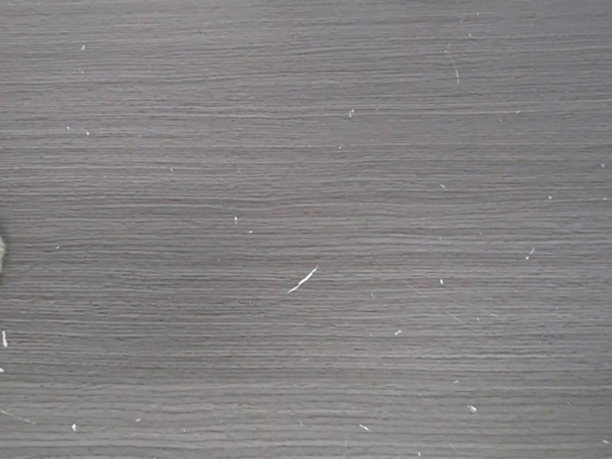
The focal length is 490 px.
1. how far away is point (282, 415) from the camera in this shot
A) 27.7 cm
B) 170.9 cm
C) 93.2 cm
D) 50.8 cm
A
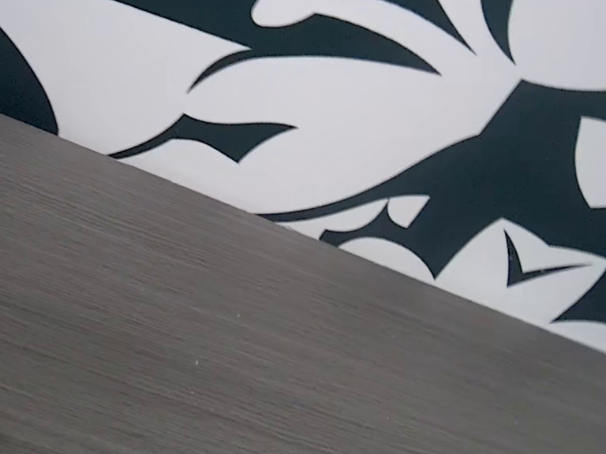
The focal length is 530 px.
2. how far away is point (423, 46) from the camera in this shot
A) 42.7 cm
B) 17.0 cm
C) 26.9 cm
A
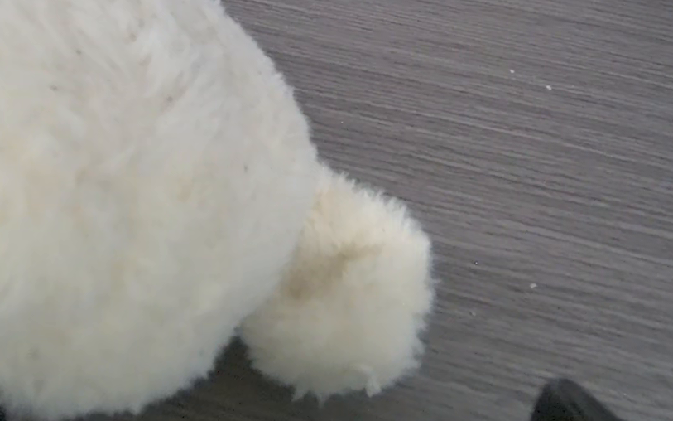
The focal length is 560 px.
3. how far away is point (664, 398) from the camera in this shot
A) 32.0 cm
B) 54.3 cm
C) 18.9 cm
C
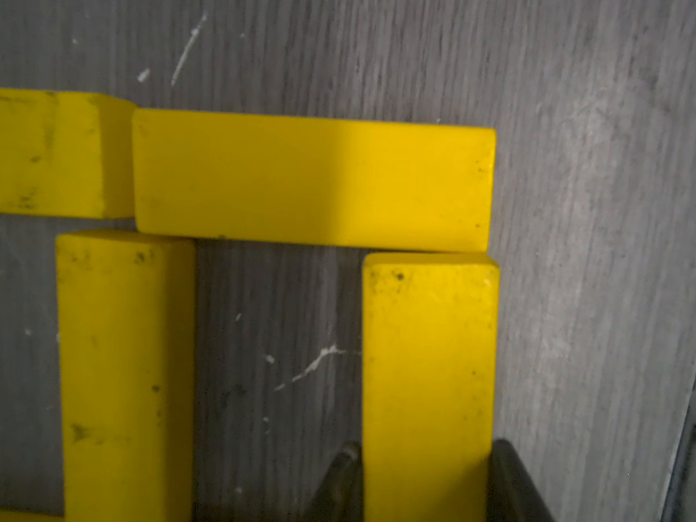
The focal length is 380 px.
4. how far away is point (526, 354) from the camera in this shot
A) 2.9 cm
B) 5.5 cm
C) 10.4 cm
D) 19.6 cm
C
